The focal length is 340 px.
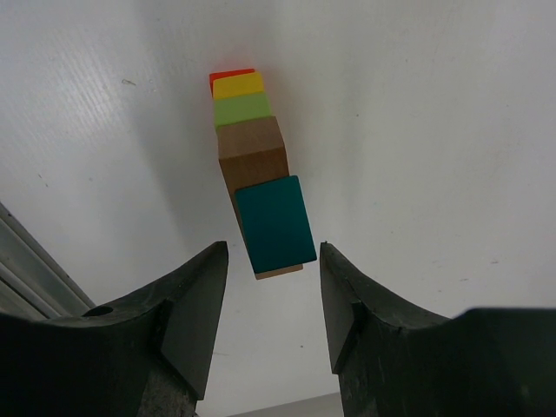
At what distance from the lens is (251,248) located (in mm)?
135

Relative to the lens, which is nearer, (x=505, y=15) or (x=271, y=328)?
(x=505, y=15)

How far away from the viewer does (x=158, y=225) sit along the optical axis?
0.828 feet

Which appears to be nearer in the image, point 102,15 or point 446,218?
point 102,15

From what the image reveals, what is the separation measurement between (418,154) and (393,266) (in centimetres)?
13.5

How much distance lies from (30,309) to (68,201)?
15.0 cm

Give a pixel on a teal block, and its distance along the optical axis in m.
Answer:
[275,224], 0.134 m

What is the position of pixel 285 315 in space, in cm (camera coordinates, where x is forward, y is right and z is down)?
(36.8, 0.0, 11.9)

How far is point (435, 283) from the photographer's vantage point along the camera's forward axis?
1.234ft

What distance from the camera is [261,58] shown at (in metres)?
0.185

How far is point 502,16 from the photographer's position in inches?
7.49

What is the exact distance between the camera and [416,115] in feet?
0.738

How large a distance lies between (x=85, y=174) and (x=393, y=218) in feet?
0.769

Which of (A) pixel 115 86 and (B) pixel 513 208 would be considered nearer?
(A) pixel 115 86

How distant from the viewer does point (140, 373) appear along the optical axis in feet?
0.207

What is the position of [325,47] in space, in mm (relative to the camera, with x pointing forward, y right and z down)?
(186, 22, -87)

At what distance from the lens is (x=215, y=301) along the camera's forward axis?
0.419 ft

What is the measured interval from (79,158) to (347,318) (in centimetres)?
19.5
